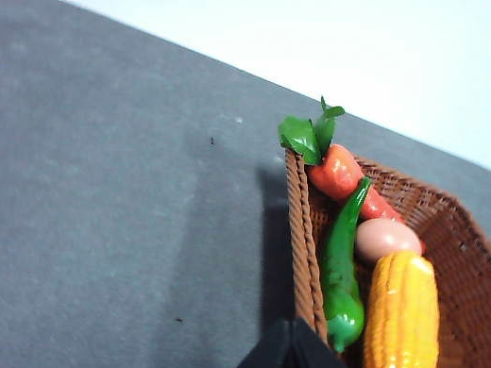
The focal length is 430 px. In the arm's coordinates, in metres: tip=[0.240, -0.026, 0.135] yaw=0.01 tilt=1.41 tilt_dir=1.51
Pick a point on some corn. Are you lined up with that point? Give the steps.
Corn: pixel (402, 332)
Spot straight below the gripper: below the picture
Error right in the picture ≈ 0.095 m
Error up in the picture ≈ 0.094 m
Picture right, in the arm's axes = (cos(yaw), sin(yaw)) = (cos(0.01), sin(0.01)) = (1.000, 0.010)
Picture up, in the arm's axes = (-sin(yaw), cos(yaw)) = (-0.010, 1.000)
Move = error right × picture right + error up × picture up = 0.095 × (1.000, 0.010) + 0.094 × (-0.010, 1.000) = (0.094, 0.095) m
Goal = tip + move = (0.240, -0.026) + (0.094, 0.095) = (0.334, 0.069) m
Length of the move = √(0.094² + 0.095²) = 0.134 m
Lined up (within 0.02 m)? 0.134 ≥ 0.02, so no
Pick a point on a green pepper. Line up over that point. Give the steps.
Green pepper: pixel (341, 274)
Spot straight below the gripper: below the picture
Error right in the picture ≈ 0.067 m
Error up in the picture ≈ 0.149 m
Picture right, in the arm's axes = (cos(yaw), sin(yaw)) = (cos(0.01), sin(0.01)) = (1.000, 0.010)
Picture up, in the arm's axes = (-sin(yaw), cos(yaw)) = (-0.010, 1.000)
Move = error right × picture right + error up × picture up = 0.067 × (1.000, 0.010) + 0.149 × (-0.010, 1.000) = (0.066, 0.150) m
Goal = tip + move = (0.240, -0.026) + (0.066, 0.150) = (0.306, 0.124) m
Length of the move = √(0.066² + 0.150²) = 0.164 m
Lined up before moving (within 0.02 m)? 0.164 ≥ 0.02, so no
